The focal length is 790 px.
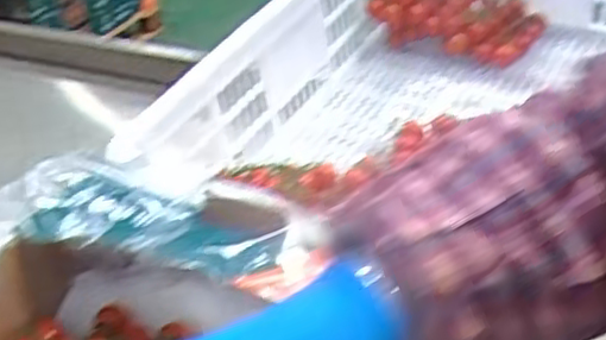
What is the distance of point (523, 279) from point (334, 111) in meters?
0.59

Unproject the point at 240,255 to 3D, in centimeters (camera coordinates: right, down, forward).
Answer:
(-3.7, 5.1, 47.4)

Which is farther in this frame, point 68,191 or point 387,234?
point 68,191

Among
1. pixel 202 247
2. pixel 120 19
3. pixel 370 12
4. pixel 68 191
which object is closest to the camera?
pixel 202 247

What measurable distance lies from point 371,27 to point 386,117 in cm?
14.6

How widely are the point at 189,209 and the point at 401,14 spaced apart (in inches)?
22.01

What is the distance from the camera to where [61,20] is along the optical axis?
8.689 ft

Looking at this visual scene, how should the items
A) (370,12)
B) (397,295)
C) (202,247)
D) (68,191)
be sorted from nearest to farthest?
(397,295), (202,247), (68,191), (370,12)

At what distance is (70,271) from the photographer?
551 mm

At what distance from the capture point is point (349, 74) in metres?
1.01

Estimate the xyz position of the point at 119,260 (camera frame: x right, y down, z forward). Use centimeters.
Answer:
(-12.4, 6.1, 52.7)

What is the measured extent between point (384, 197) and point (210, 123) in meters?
0.46

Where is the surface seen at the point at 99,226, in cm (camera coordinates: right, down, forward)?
(-13.6, 3.8, 52.2)

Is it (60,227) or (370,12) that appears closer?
(60,227)

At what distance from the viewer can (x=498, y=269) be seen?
36.3 centimetres

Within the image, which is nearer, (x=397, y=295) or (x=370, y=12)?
(x=397, y=295)

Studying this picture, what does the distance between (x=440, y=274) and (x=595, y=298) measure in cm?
8.2

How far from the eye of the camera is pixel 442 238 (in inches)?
14.23

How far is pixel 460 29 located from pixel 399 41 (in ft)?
0.26

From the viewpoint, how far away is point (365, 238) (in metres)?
0.37

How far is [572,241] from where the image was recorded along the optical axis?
0.38 m

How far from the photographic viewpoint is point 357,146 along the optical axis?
2.983 ft

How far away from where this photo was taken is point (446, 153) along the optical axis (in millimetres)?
404
